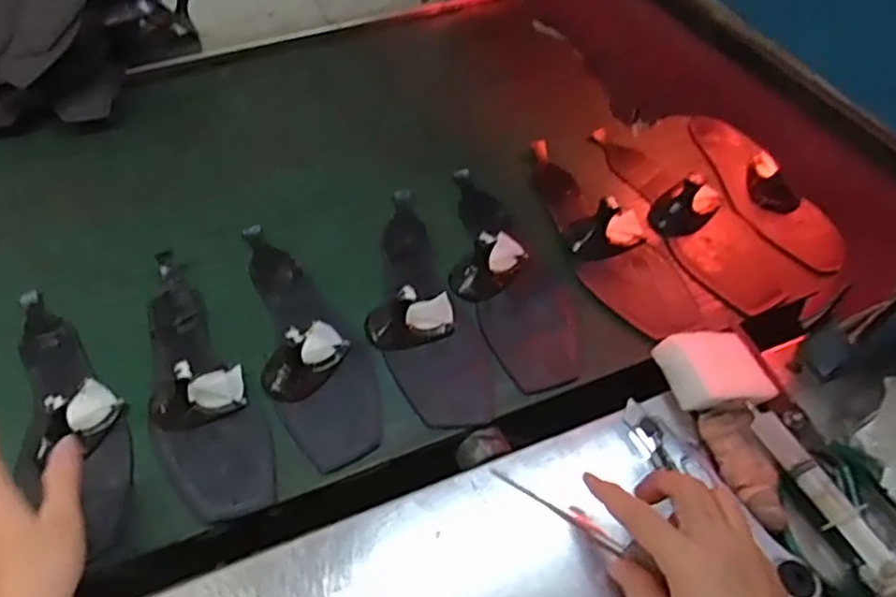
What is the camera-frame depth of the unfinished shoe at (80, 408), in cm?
52.7
